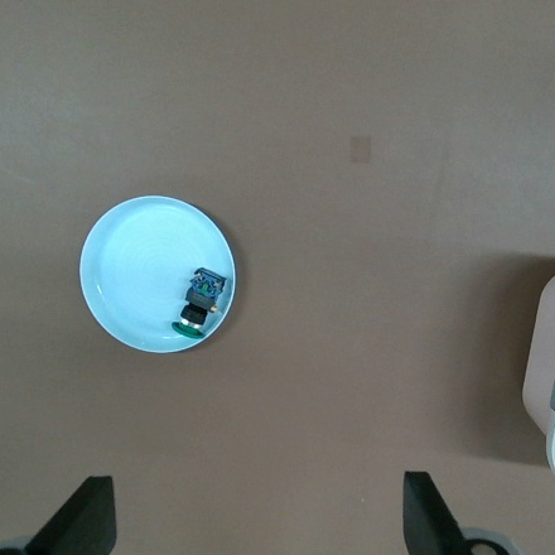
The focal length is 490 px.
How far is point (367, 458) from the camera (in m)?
0.615
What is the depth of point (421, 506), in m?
0.126
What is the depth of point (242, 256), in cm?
58.1
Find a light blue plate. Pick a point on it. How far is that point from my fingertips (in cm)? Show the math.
Where the fingertips would meet: pixel (262, 481), depth ≈ 16.4 cm
Light blue plate: pixel (144, 250), depth ≈ 58.5 cm
Forward = object depth - fingertip depth = 58.5 - 16.4 = 42.1 cm
Right of the fingertips ≈ -16.8 cm
Down from the fingertips ≈ -11.8 cm
Total distance = √(forward² + right² + down²) = √(42.1² + (-16.8)² + (-11.8)²) = 46.8 cm
